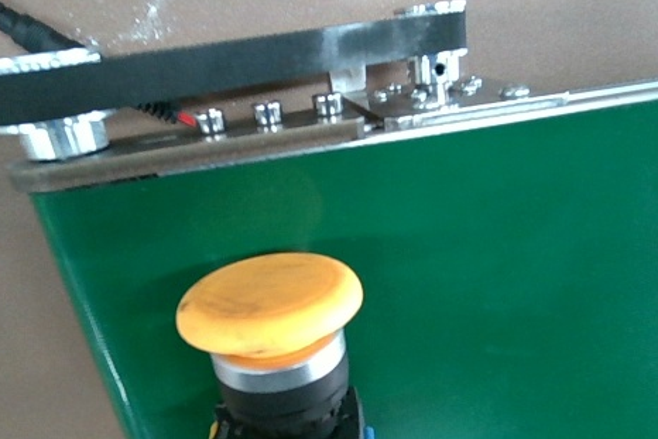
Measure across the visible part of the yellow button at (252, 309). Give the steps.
Physical span ≈ 3.8 cm
Endpoints: (176, 323), (361, 289)
Span in pixels = √((361 - 176)² + (323 - 289)²) = 188 px
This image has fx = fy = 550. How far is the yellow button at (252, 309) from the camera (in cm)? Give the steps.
Distance = focal length × physical span / span in pixels = 550 × 3.8 / 188 = 11.1 cm
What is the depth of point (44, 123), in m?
0.12
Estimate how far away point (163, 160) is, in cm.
12.3
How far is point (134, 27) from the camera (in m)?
0.17
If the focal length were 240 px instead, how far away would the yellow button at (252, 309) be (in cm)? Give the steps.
Distance = focal length × physical span / span in pixels = 240 × 3.8 / 188 = 4.9 cm
